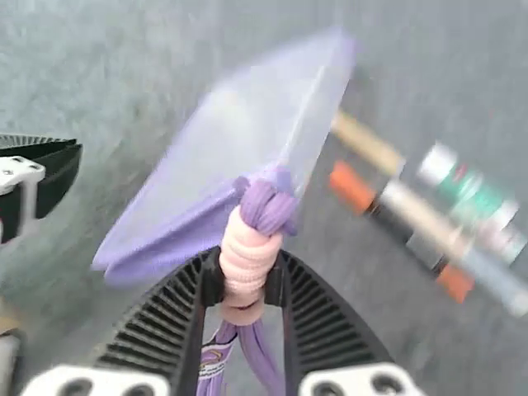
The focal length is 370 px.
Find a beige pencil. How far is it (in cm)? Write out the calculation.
Position in the image: (364, 139)
Edges: (359, 154), (375, 132)
Apparent size = sqrt((375 - 359)**2 + (154 - 132)**2) = 27 px
True size ~ 2.5 cm
Depth = focal length * true size / apparent size = 370 * 2.5 / 27 = 34.3 cm
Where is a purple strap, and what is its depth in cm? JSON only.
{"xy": [221, 354], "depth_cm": 13.5}
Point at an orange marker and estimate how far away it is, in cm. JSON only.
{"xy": [388, 218], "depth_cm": 30.2}
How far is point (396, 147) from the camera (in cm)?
32.0
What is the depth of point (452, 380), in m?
0.27
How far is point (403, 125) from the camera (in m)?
0.33
